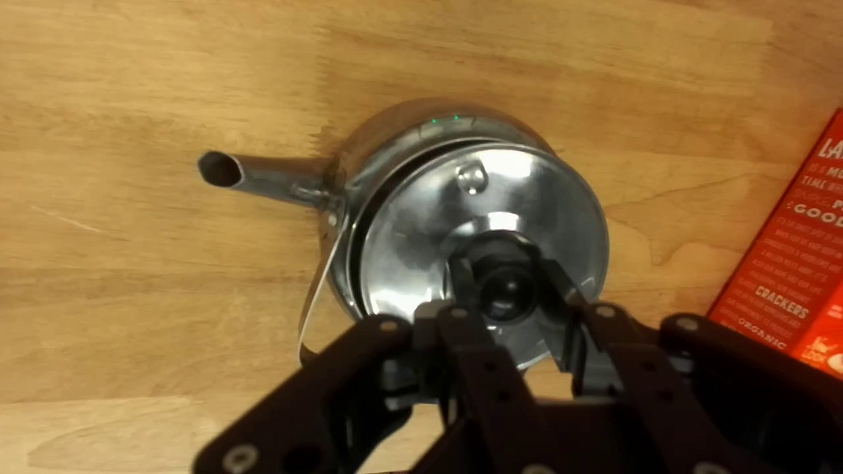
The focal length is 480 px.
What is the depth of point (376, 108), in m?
0.23
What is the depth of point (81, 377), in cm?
25.1
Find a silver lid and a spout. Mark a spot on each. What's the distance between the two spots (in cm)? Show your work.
Silver lid: pixel (496, 186), depth: about 16.9 cm
Spout: pixel (285, 180), depth: about 22.3 cm
Gap across the image: about 9.0 cm
Depth gap = 22.3 - 16.9 = 5.4 cm
Straight-line distance = sqrt(gap across the image^2 + depth gap^2) = sqrt(9.0^2 + 5.4^2) = 10.5 cm
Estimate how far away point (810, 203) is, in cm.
29.5
